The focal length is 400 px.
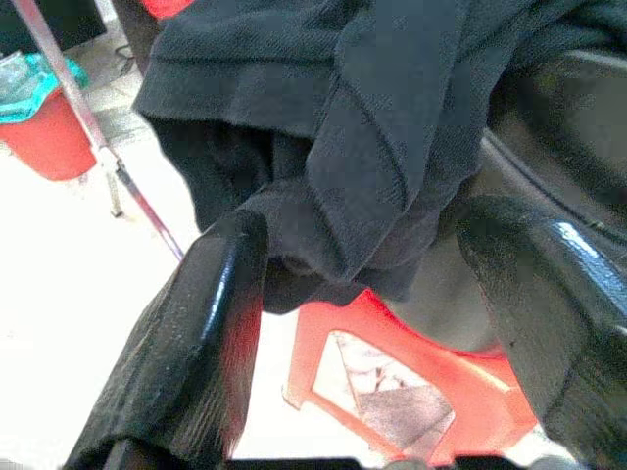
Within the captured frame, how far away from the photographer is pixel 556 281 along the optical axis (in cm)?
6.6

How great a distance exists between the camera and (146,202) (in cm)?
74.9

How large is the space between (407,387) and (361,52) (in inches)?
26.03

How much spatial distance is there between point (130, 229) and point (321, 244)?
43.12 inches

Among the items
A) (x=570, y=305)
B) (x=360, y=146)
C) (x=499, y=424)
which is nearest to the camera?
(x=570, y=305)

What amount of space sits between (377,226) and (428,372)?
0.990 ft

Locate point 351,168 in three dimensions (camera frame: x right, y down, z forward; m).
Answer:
(0.010, -0.018, 0.110)

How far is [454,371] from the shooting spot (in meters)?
0.350

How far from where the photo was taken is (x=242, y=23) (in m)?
0.118

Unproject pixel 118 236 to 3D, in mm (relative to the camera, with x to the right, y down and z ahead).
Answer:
(-533, 9, 1066)

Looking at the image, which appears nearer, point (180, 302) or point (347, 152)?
point (180, 302)

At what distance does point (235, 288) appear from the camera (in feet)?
0.221

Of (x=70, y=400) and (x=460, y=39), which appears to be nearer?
(x=460, y=39)

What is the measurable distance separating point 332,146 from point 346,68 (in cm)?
2.1

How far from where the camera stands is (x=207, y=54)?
0.395 ft

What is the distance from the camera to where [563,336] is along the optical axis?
0.209ft

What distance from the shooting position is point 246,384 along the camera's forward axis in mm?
74

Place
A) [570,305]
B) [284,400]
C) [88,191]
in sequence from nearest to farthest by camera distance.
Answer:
[570,305]
[284,400]
[88,191]

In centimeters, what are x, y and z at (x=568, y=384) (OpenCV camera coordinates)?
(4.1, 2.4, 6.4)

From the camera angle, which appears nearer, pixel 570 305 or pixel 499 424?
pixel 570 305

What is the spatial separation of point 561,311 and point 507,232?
0.020 metres

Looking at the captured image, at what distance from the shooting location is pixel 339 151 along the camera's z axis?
4.32 inches
